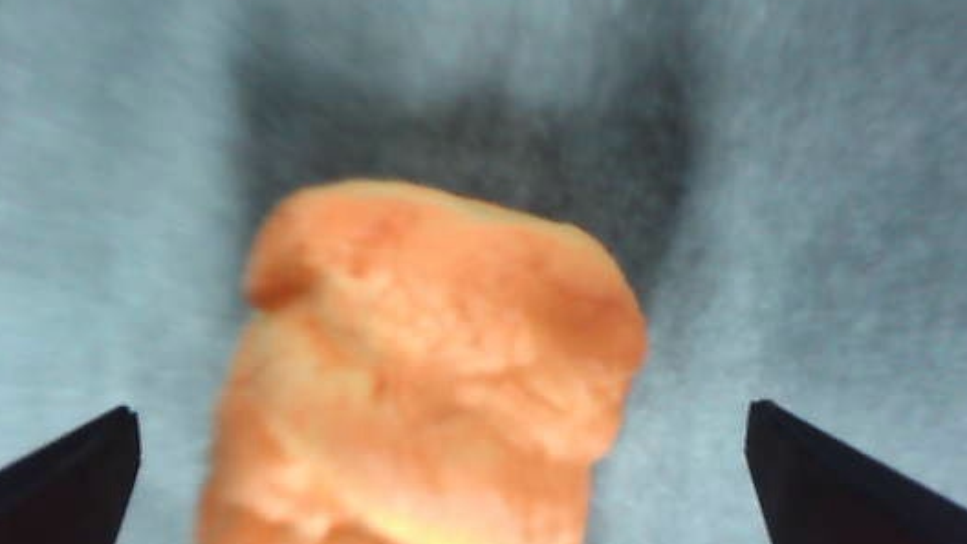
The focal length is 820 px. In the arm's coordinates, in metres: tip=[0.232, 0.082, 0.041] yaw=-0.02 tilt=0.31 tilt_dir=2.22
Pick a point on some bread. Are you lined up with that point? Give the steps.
Bread: at (418, 418)
Going straight down, the gripper lands at: (448, 430)
Offset right in the image: about -0.001 m
Offset up in the image: about 0.008 m
Image right, in the arm's axes = (cos(yaw), sin(yaw)) = (cos(-0.02), sin(-0.02)) = (1.000, -0.020)
Image up, in the arm's axes = (-sin(yaw), cos(yaw)) = (0.020, 1.000)
Move = offset right * image right + offset up * image up = -0.001 * (1.000, -0.020) + 0.008 * (0.020, 1.000) = (-0.001, 0.008) m
Goal = tip + move = (0.232, 0.082) + (-0.001, 0.008) = (0.231, 0.090) m
Distance to move = sqrt((-0.001)^2 + 0.008^2) = 0.008 m
Lined up (within 0.02 m)? 0.008 < 0.02, so yes
